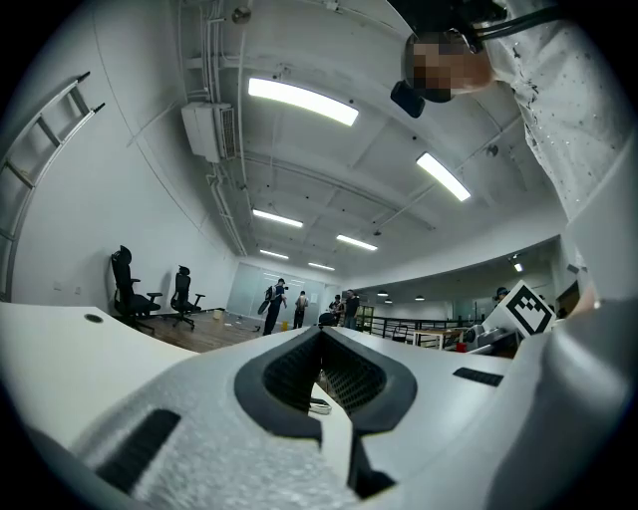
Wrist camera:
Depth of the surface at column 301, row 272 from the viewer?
637.6 centimetres
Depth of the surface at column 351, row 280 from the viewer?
699.5 centimetres
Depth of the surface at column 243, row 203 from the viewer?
427.2 centimetres
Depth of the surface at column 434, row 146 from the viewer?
160.3 centimetres
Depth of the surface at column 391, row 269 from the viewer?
493.7 centimetres
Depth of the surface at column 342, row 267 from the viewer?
743.6 centimetres
